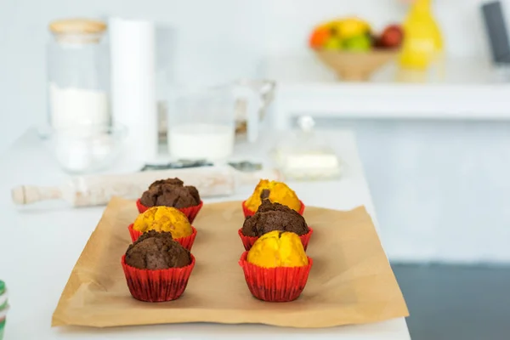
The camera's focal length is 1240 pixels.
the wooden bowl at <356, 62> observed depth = 3.11 metres
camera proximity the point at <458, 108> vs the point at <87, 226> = The point at <87, 226>
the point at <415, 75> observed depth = 3.21 metres
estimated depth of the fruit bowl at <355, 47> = 3.10 metres
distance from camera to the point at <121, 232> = 1.91 metres
